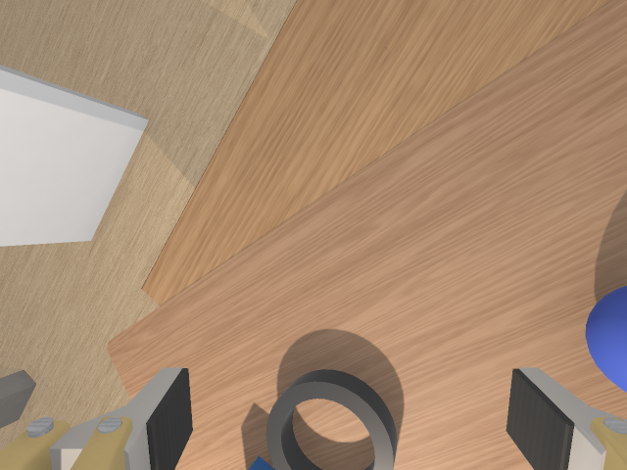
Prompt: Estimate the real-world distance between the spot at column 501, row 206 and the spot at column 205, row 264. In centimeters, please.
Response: 25.3 cm

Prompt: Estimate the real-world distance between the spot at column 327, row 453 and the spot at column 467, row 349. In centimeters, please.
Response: 14.9 cm

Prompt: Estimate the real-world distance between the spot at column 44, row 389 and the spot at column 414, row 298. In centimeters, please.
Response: 213.0 cm

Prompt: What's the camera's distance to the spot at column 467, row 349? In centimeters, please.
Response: 26.4 cm

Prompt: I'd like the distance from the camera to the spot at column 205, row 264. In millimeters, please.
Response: 337 mm

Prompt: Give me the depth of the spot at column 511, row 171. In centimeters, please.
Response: 25.0 cm

